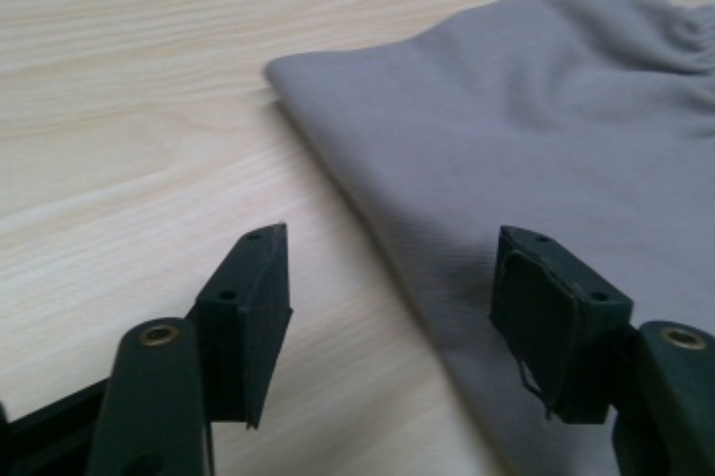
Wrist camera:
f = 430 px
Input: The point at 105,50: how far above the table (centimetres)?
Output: 0
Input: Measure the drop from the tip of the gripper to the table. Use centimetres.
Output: 2
